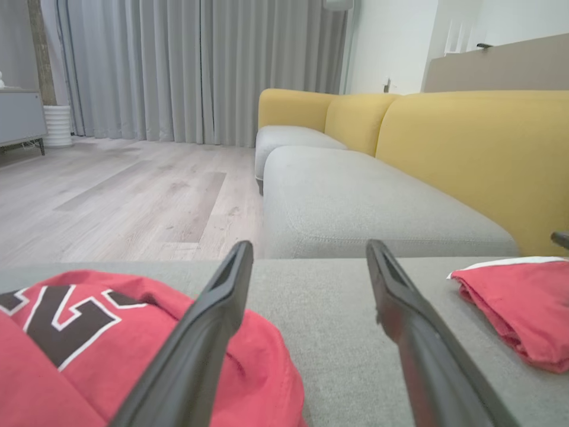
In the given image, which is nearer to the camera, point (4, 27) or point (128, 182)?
point (128, 182)

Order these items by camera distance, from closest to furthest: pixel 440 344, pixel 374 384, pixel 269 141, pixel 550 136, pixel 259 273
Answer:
pixel 440 344 → pixel 374 384 → pixel 259 273 → pixel 550 136 → pixel 269 141

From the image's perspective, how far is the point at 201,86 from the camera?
3.30 metres

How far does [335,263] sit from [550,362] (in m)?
0.24

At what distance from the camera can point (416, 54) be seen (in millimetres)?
1763

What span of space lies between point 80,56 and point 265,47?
6.188 feet

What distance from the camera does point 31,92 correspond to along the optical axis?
218.7 cm

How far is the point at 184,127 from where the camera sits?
11.201ft

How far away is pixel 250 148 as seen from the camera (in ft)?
11.27

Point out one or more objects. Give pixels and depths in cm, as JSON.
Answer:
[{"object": "jersey", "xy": [17, 331], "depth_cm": 16.5}, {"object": "pale wood floor", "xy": [76, 202], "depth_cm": 152.5}]

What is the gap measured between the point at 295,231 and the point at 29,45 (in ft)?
10.94

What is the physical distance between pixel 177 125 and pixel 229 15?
1.28 m

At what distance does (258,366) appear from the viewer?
18.9cm

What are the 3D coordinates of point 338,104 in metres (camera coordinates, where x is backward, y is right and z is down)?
(-2.329, 0.432, -0.875)

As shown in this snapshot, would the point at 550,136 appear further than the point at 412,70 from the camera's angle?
No

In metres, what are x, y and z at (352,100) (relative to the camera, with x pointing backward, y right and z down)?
(-2.040, 0.480, -0.795)

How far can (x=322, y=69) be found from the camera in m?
3.35

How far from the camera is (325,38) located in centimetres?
324.6
